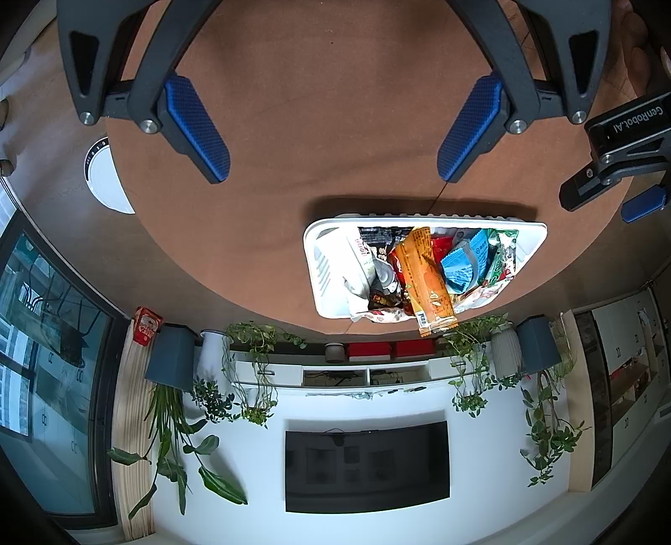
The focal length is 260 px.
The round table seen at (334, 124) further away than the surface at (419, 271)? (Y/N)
N
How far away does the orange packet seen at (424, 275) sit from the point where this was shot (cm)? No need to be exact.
Depth: 23 cm.
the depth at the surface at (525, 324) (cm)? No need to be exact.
Looks like 196 cm.
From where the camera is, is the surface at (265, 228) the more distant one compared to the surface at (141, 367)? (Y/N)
N
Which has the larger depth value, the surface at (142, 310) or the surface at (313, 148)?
The surface at (142, 310) is further away.
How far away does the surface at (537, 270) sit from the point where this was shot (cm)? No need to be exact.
Around 35 cm.
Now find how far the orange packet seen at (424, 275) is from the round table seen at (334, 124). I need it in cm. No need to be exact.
Looks like 16 cm.
